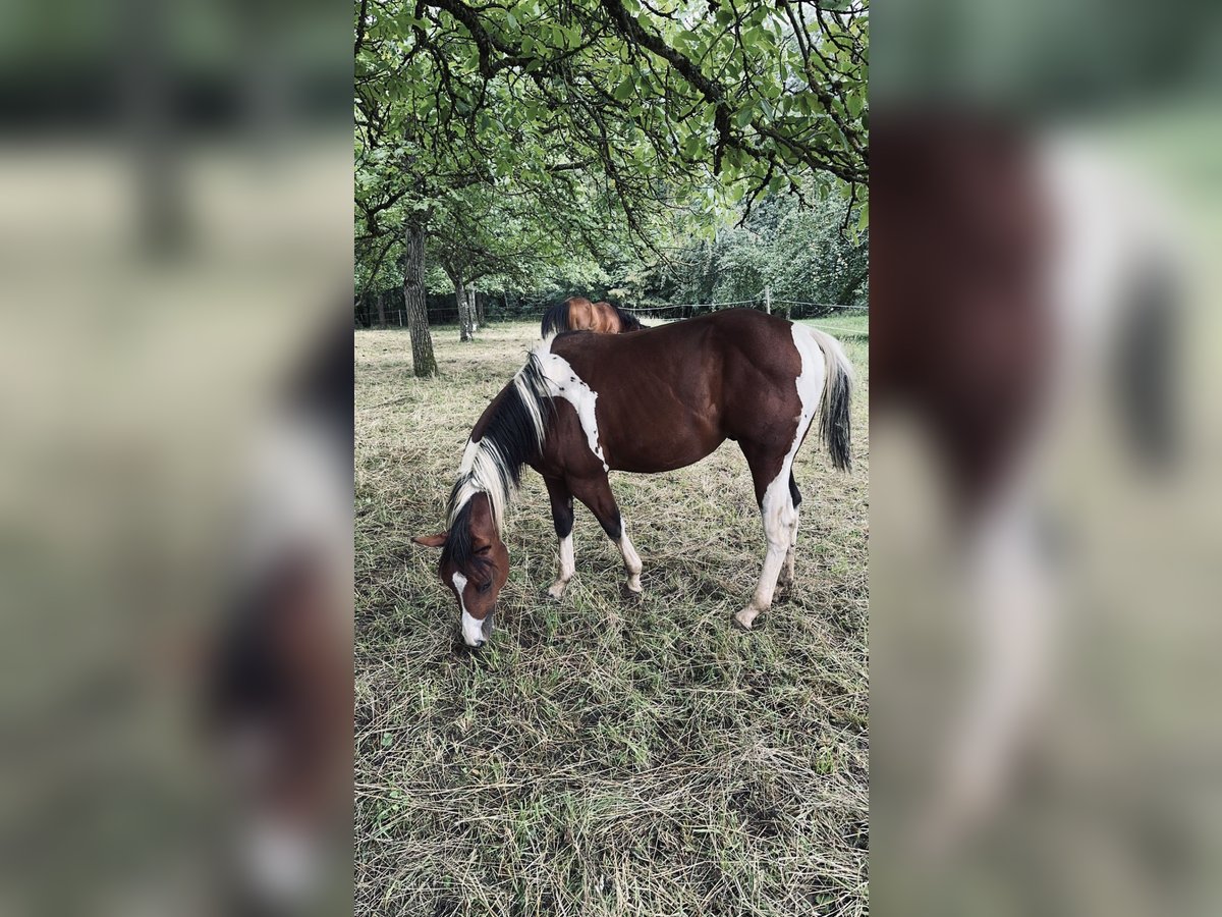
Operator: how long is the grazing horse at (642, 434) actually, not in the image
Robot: The overall length of the grazing horse at (642, 434) works out to 215.0 cm.
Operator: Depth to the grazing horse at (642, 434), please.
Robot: Relative to the camera, the grazing horse at (642, 434) sits at a depth of 321.1 cm.
